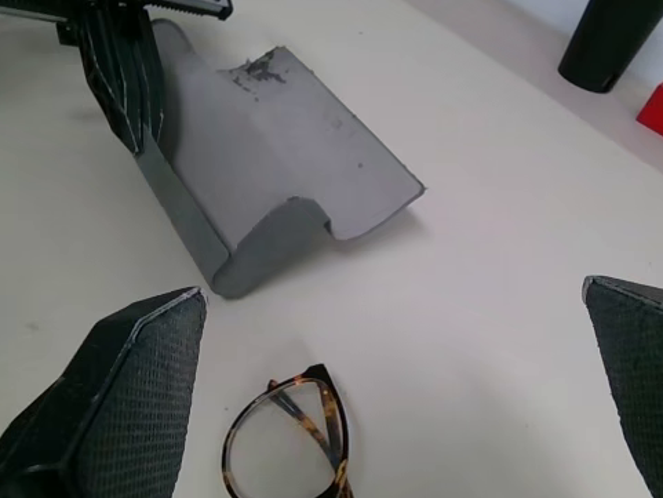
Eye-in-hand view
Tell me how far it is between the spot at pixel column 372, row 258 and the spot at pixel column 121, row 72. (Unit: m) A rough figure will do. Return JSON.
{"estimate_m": 0.16}
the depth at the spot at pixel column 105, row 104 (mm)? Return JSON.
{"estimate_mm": 266}
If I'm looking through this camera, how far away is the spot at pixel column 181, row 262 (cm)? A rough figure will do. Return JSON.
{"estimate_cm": 27}
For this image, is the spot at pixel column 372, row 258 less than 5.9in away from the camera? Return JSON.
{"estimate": false}
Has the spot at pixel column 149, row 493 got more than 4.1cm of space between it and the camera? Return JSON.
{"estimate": true}
